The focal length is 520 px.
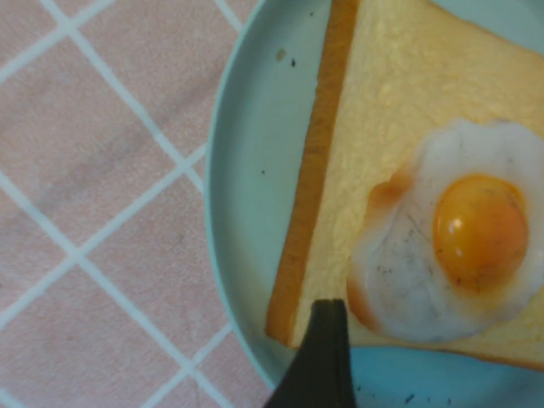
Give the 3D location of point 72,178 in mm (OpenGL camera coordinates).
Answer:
(-59, 7, -156)

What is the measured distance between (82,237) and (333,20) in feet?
0.339

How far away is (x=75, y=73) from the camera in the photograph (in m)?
0.154

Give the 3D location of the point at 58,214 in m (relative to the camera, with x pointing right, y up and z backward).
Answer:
(-0.063, -0.003, -0.155)

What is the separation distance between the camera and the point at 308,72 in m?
0.176

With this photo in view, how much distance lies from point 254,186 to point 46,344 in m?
0.079

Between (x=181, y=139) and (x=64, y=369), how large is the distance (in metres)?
0.079

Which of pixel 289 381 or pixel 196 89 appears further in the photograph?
pixel 196 89

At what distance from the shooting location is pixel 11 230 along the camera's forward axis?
0.150 m

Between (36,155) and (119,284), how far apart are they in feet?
0.148

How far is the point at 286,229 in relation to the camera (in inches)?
6.90

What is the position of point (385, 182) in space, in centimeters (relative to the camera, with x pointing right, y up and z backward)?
(3.4, 0.6, -15.4)

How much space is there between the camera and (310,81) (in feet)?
0.578

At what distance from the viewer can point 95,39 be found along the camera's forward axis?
156 millimetres

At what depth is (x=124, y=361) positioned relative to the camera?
0.538 ft

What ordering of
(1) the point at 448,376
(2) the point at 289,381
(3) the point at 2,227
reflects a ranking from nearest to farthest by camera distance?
1. (2) the point at 289,381
2. (3) the point at 2,227
3. (1) the point at 448,376

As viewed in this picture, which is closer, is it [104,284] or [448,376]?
[104,284]

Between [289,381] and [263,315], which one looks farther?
[263,315]

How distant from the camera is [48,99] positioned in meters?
0.152

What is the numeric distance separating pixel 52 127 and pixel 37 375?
73mm

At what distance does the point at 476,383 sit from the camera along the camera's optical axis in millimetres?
198

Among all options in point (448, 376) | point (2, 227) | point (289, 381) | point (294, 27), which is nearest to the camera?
point (289, 381)

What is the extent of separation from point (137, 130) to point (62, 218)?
3.5cm
